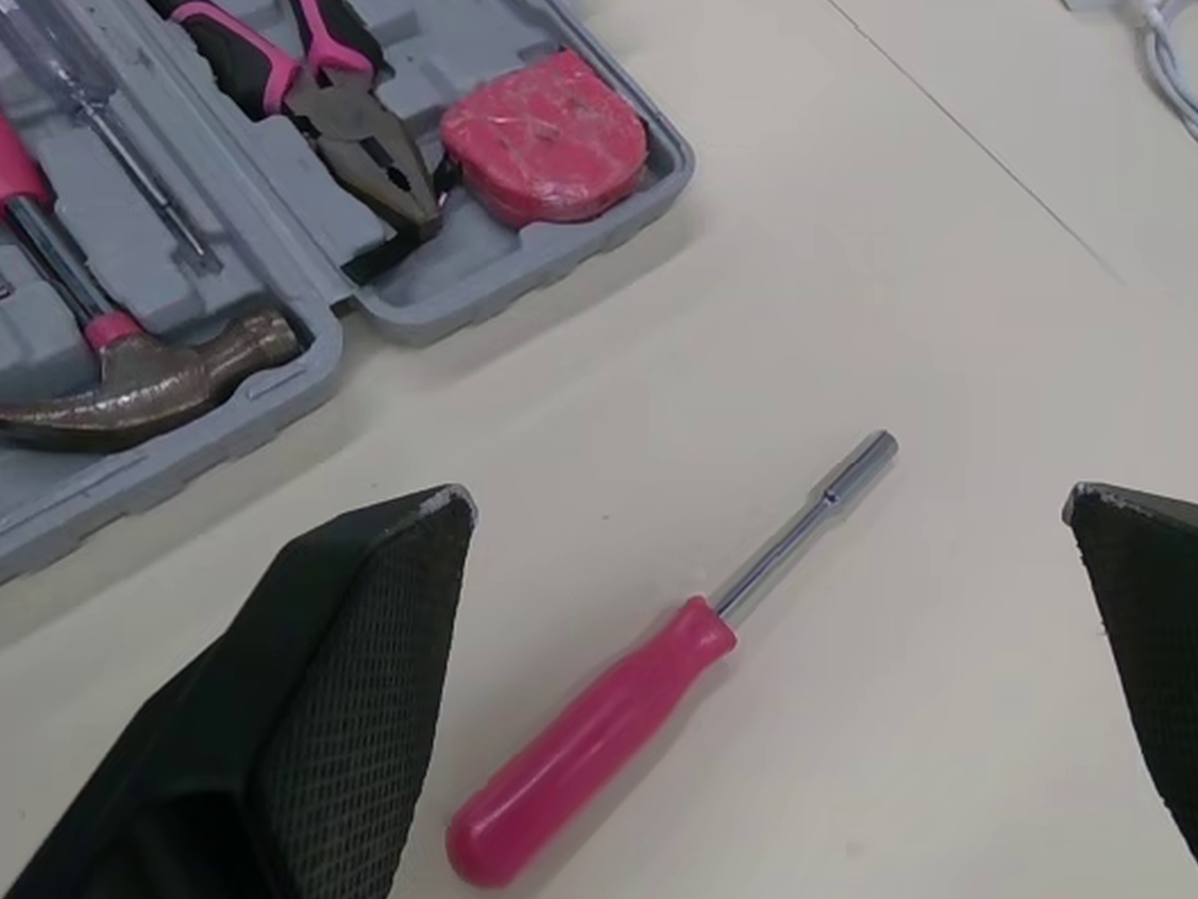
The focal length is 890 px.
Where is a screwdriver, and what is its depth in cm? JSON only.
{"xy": [611, 720], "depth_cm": 21.4}
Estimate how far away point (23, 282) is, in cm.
22.4
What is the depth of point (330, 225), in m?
0.245
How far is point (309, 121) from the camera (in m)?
0.259
